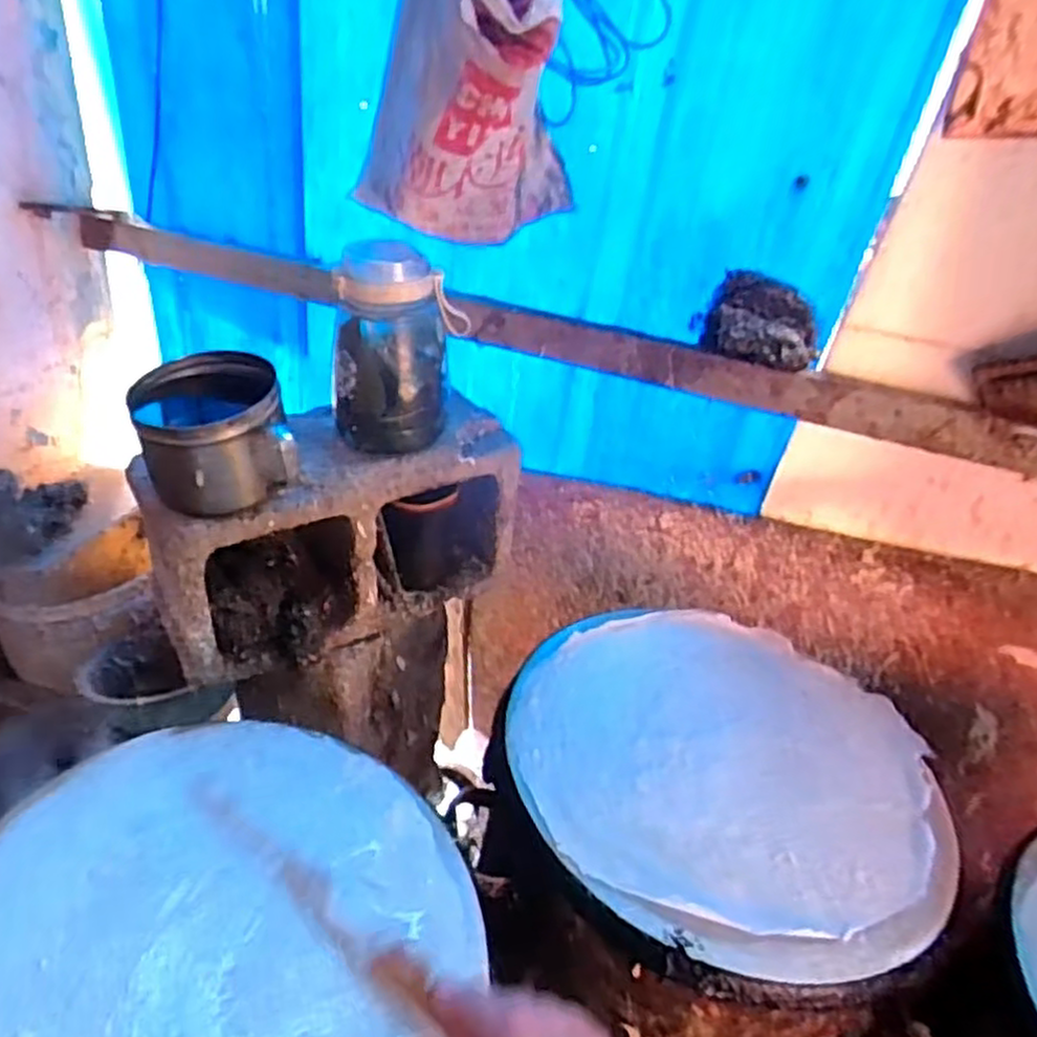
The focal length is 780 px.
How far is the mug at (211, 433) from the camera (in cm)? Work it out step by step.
Endpoints: (191, 355), (239, 513)
Real size ≈ 14.7 cm
Size in pixels = √((239 - 191)² + (513 - 355)²) = 165 px
Distance = focal length × real size / size in pixels = 780 × 14.7 / 165 = 69.5 cm
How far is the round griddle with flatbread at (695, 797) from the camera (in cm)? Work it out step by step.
Endpoints: (497, 826), (954, 826)
Real size ≈ 40.4 cm
Size in pixels = 954 - 497 = 457 px
Distance = focal length × real size / size in pixels = 780 × 40.4 / 457 = 69.0 cm
